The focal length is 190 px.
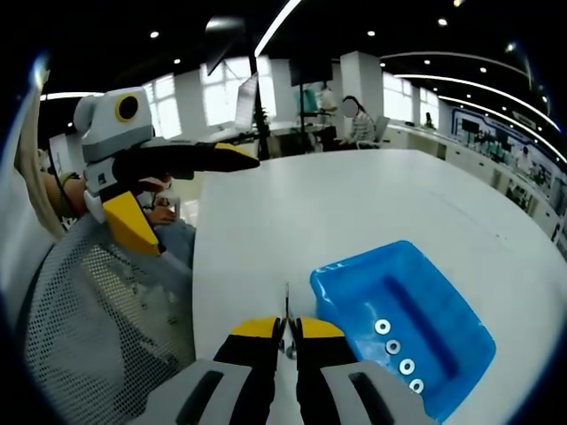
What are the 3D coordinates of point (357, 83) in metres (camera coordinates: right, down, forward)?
(1.421, -2.874, 2.697)

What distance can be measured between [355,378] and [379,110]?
445.8 cm

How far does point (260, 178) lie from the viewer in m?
0.513

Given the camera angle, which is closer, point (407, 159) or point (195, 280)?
point (195, 280)

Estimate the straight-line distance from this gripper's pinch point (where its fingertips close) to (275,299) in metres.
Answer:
0.074

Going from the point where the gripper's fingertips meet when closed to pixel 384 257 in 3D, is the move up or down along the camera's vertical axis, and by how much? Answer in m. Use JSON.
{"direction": "up", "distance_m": 0.031}

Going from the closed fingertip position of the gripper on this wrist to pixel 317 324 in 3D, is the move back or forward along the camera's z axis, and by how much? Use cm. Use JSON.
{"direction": "back", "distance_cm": 3.1}

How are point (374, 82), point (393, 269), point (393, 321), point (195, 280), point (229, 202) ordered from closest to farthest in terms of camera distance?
1. point (393, 321)
2. point (393, 269)
3. point (195, 280)
4. point (229, 202)
5. point (374, 82)

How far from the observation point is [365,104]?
2.922m

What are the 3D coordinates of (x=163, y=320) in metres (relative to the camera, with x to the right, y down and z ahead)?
(-0.138, 0.105, 0.158)

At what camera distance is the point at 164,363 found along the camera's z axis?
122 millimetres

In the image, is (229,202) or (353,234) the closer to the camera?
(353,234)

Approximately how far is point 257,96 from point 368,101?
3.484m

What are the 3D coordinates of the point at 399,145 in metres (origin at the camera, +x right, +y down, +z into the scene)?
(1.834, -1.336, 2.419)

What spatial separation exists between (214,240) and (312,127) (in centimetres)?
198.3

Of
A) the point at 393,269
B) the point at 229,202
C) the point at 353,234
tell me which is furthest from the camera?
the point at 229,202

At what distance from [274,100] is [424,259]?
4.282 m

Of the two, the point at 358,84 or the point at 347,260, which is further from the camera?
the point at 358,84

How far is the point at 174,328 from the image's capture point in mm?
164

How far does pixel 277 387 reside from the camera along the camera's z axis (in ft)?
0.381

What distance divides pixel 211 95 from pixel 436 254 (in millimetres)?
4228

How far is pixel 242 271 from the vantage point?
0.768ft

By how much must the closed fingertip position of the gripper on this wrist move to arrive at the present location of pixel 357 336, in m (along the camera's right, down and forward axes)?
(0.064, 0.042, 0.021)

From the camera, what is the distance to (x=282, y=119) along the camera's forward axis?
3.638 m

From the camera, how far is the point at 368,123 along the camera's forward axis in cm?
172.7

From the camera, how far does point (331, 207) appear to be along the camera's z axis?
1.141 ft

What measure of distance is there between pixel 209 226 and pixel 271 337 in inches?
11.50
